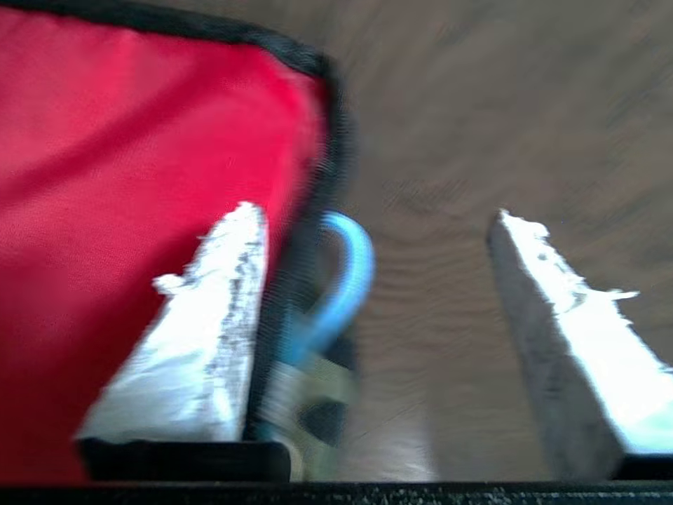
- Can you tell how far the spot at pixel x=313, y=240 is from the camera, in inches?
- It's roughly 6.1 inches from the lens.
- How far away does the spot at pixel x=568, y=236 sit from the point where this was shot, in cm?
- I'd say 23.1 centimeters.
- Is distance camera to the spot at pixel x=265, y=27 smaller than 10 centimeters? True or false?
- false
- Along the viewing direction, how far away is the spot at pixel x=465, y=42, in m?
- Around 0.179 meters.
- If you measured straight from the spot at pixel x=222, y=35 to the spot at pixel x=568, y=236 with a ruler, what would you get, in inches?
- They're about 7.4 inches apart.
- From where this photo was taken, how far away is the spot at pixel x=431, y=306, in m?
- Looks like 0.289 meters.
